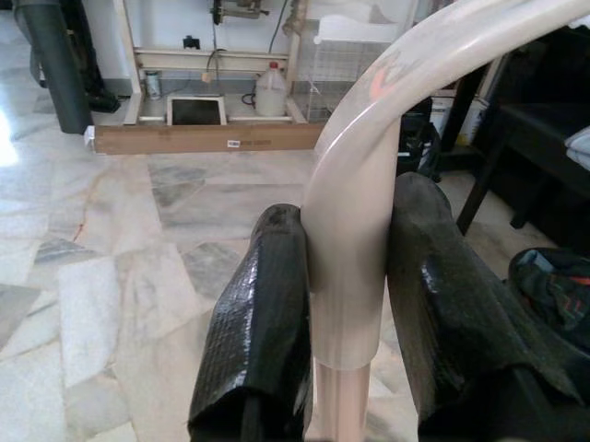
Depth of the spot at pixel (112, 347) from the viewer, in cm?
approximately 83.5 cm

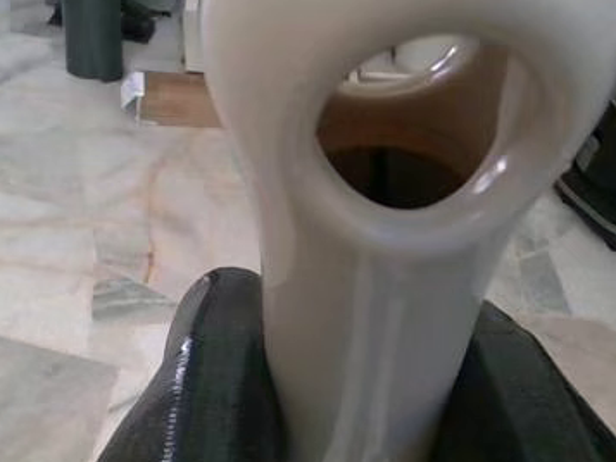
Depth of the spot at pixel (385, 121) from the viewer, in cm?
approximately 6.5 cm

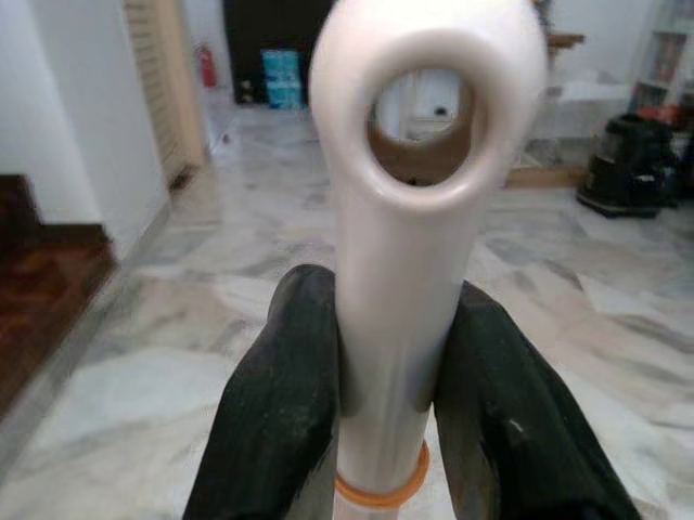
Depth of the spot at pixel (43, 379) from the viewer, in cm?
approximately 103.5 cm

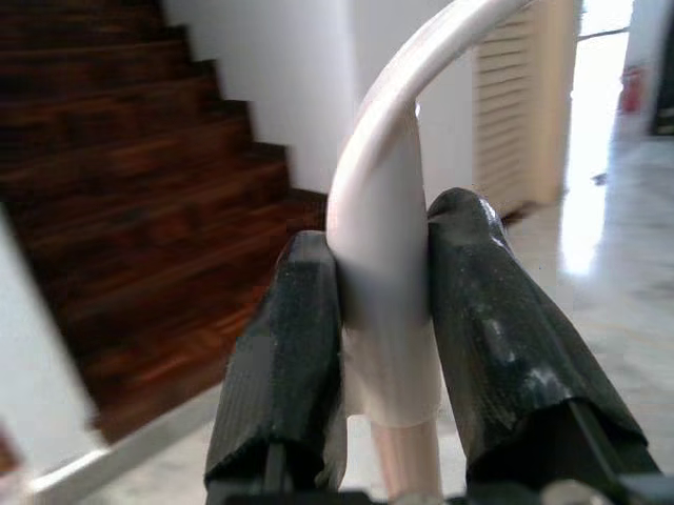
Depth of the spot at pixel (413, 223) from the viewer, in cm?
approximately 7.8 cm

